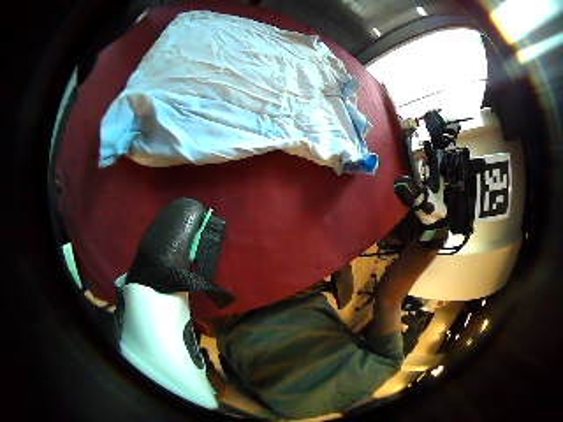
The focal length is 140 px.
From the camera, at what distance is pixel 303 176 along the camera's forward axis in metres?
0.210

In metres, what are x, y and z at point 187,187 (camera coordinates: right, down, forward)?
(-0.121, 0.005, 0.128)

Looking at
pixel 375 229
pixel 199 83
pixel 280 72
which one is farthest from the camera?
pixel 375 229

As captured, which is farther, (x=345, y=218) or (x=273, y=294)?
(x=345, y=218)

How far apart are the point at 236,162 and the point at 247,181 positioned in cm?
2.8

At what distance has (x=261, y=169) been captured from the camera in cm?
17.7

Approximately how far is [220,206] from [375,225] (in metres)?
0.364

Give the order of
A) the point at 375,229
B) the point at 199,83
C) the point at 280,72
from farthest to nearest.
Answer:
the point at 375,229, the point at 280,72, the point at 199,83

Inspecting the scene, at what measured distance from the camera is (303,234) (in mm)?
202

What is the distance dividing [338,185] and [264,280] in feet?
0.668

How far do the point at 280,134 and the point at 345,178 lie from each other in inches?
6.16

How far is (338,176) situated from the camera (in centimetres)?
25.2

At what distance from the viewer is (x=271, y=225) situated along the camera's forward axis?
17.8 centimetres

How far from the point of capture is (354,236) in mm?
268

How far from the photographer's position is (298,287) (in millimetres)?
188

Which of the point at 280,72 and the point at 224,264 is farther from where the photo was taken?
the point at 280,72

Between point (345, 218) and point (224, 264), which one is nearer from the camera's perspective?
point (224, 264)

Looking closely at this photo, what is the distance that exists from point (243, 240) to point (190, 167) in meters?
0.109

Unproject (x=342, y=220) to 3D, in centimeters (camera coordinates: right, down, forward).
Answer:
(9.4, 7.3, 24.9)

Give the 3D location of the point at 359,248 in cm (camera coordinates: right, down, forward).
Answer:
(15.6, 15.4, 27.7)

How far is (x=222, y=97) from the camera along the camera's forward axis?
0.143 m

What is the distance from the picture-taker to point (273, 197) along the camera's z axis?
7.20 inches

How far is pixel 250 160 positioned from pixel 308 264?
0.608 feet
